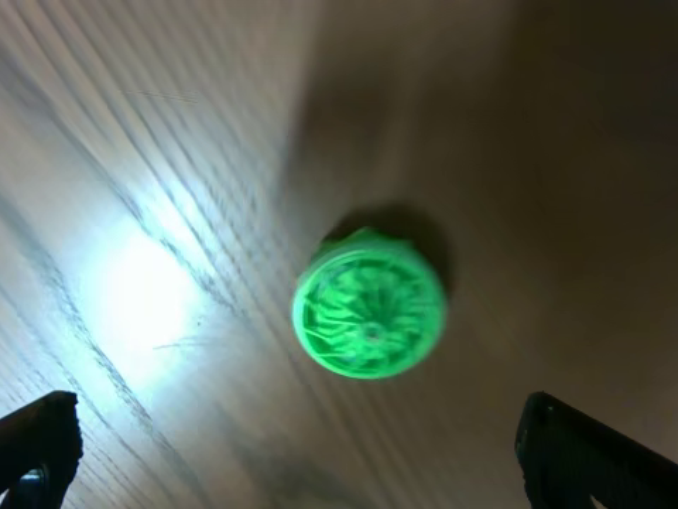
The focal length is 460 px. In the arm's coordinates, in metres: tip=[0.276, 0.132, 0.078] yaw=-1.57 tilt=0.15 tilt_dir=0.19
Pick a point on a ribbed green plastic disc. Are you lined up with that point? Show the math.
Ribbed green plastic disc: at (367, 313)
Going straight down, the gripper lands at: (294, 296)
Offset right in the image ~ 0.025 m
Offset up in the image ~ -0.006 m
Image right, in the arm's axes = (cos(yaw), sin(yaw)) = (cos(-1.57), sin(-1.57)) = (0.001, -1.000)
Image up, in the arm's axes = (-sin(yaw), cos(yaw)) = (1.000, 0.001)
Move = offset right * image right + offset up * image up = 0.025 * (0.001, -1.000) + (-0.006) * (1.000, 0.001) = (-0.006, -0.025) m
Target = tip + move = (0.276, 0.132) + (-0.006, -0.025) = (0.270, 0.107) m
Length of the move = sqrt((-0.006)**2 + (-0.025)**2) = 0.026 m
Lined up (within 0.02 m)? 0.026 >= 0.02, so no
